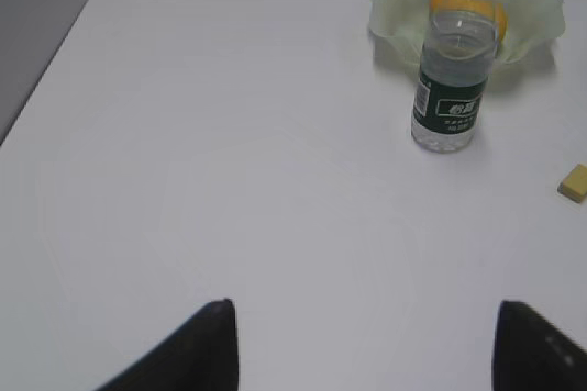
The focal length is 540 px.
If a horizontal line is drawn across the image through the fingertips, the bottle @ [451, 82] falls above it.
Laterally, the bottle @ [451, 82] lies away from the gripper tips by 7.7 centimeters to the right.
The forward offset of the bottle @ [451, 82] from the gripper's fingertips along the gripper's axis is 34.4 centimeters.
